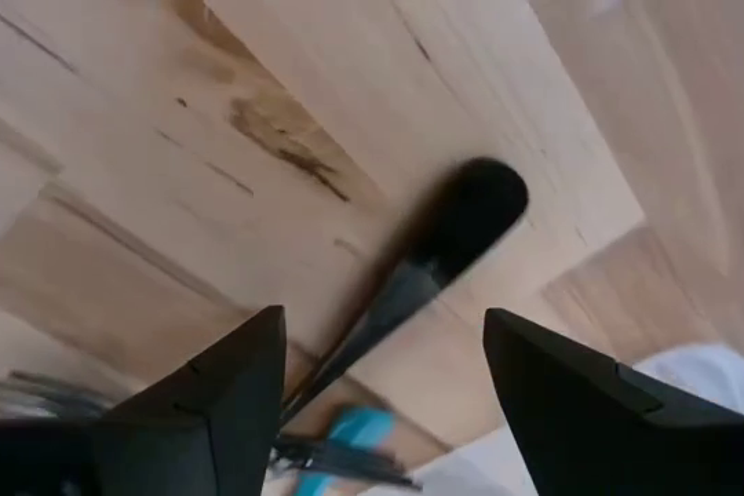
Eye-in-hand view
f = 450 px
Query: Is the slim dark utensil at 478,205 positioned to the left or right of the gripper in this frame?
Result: Right, I think.
